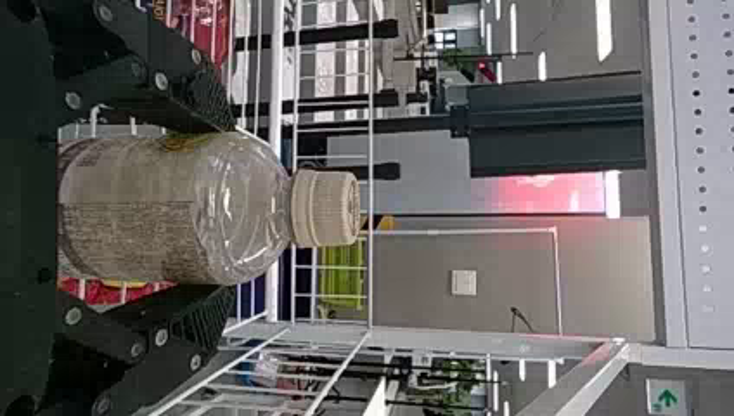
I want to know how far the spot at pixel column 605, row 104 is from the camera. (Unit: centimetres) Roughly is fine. 122 centimetres
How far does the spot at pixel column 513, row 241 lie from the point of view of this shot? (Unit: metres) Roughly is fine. 1.87 metres
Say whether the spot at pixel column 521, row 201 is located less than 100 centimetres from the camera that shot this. no
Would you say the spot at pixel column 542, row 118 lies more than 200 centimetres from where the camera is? no
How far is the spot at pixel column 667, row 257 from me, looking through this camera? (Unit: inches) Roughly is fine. 12 inches
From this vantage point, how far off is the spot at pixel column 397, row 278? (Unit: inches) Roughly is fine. 78 inches
